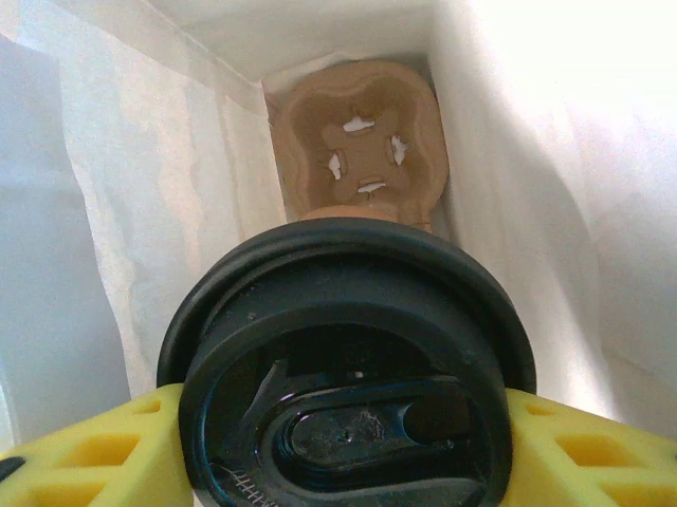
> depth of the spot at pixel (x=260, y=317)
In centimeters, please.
~7.4 centimeters
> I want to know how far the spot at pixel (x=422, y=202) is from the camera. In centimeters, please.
~27.5 centimeters
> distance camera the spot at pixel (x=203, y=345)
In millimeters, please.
~80 millimeters
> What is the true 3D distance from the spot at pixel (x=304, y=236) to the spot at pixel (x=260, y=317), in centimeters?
~1.8 centimeters
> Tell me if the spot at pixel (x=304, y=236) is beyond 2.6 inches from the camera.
Yes
